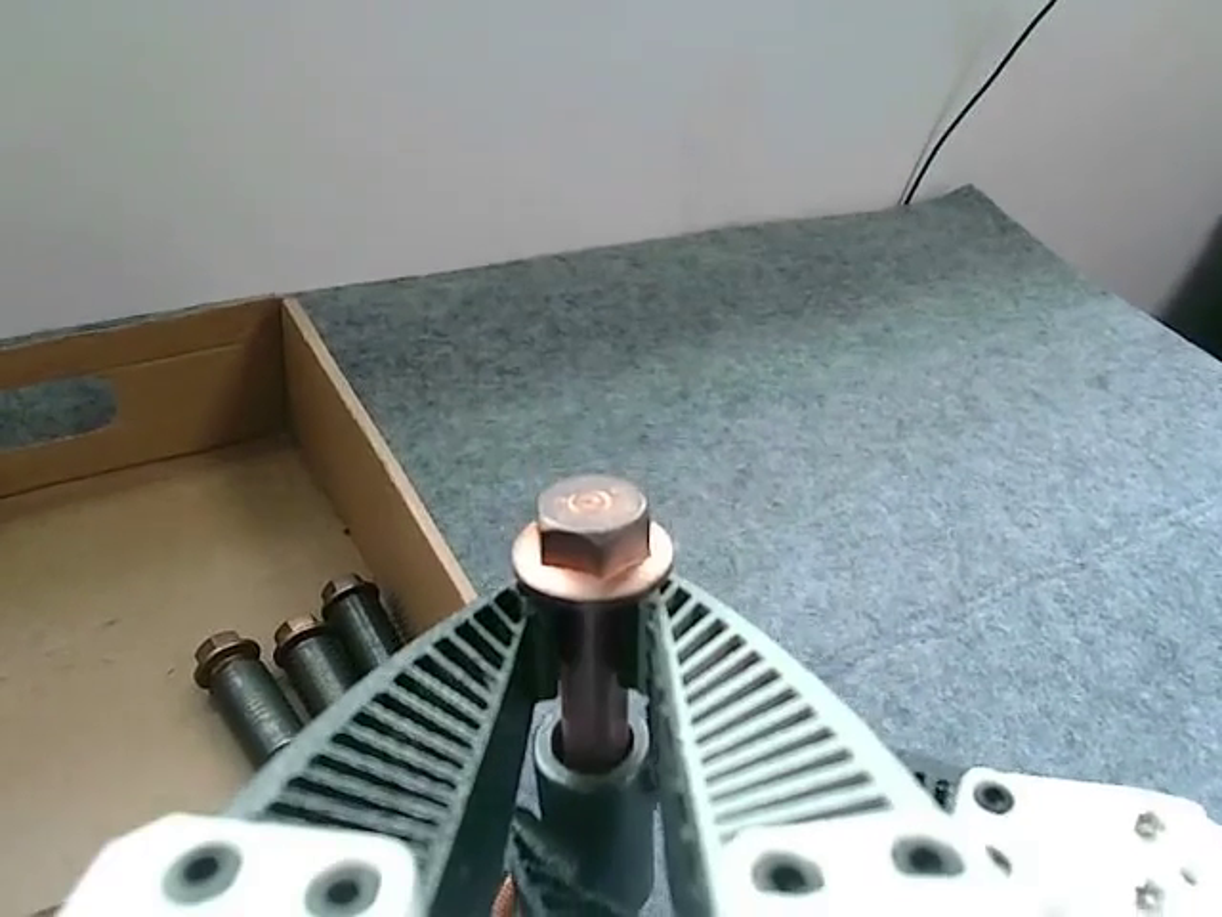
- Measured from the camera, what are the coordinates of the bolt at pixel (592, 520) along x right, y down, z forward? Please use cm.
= (-0.1, 1.0, 11.5)
